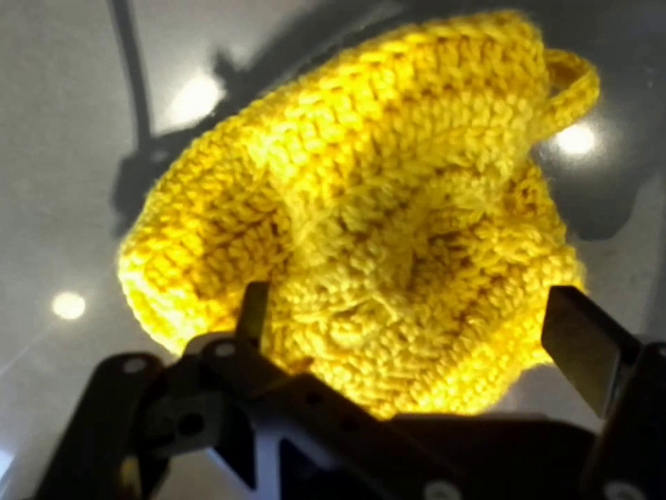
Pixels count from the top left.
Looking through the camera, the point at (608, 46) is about 7.8 inches away.
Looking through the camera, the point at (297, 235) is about 6.6 inches away.
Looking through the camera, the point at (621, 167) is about 8.5 inches away.
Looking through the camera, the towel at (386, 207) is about 6.4 inches away.
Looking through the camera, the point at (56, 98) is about 7.5 inches away.
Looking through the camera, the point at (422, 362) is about 7.1 inches away.
